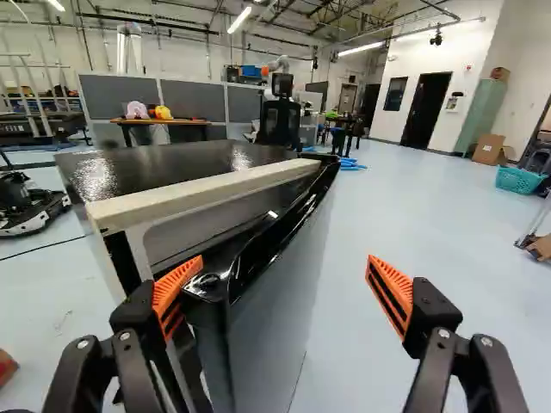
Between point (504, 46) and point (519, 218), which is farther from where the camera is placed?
point (504, 46)

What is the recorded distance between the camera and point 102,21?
408.9 centimetres

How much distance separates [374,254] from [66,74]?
22.927 feet

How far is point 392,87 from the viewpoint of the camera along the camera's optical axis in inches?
251.39

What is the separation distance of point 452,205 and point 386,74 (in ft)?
19.683

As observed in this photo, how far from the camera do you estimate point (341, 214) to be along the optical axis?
6.608ft

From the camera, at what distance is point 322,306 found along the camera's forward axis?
1026 millimetres

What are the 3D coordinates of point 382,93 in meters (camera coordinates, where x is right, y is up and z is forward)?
(3.241, 4.002, 6.699)

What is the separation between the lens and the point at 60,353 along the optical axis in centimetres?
76.6

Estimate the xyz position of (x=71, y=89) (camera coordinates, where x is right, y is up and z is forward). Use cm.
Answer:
(-478.8, 284.0, 443.4)

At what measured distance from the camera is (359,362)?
2.620ft

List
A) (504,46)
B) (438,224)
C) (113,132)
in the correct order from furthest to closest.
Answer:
(504,46) → (113,132) → (438,224)

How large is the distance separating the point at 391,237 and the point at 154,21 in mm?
6676

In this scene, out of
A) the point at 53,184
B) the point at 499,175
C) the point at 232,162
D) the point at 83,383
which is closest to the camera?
the point at 83,383

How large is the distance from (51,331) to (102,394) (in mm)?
1236

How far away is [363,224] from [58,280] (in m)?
2.125

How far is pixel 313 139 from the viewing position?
3.960 metres

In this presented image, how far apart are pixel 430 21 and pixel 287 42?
3908 millimetres

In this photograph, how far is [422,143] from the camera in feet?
19.592

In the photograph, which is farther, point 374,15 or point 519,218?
point 374,15

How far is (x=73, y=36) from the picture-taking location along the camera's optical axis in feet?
13.050

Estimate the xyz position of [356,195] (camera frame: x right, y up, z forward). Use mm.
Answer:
(895, 237, 2525)

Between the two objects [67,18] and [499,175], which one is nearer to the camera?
[499,175]
